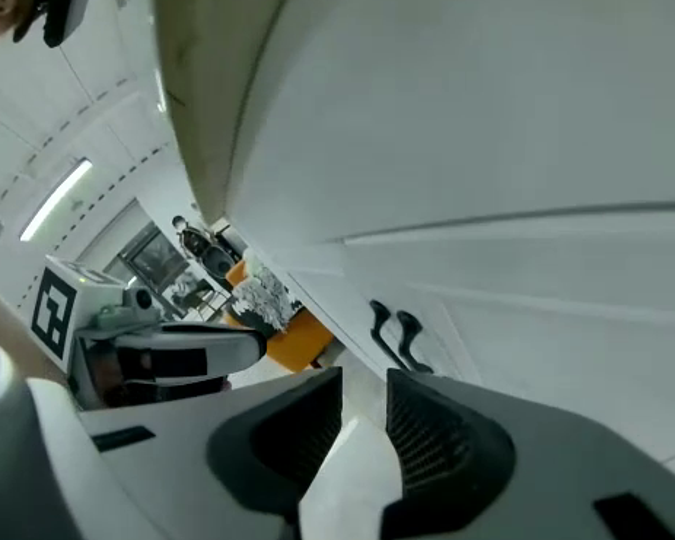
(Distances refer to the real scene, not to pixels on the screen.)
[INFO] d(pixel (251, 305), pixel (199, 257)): 253.9 centimeters.
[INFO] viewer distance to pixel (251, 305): 76.5 centimeters.
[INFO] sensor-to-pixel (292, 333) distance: 84.0 centimeters.
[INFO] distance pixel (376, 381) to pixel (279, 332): 43.1 centimeters.
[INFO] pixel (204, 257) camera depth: 277.1 centimeters.
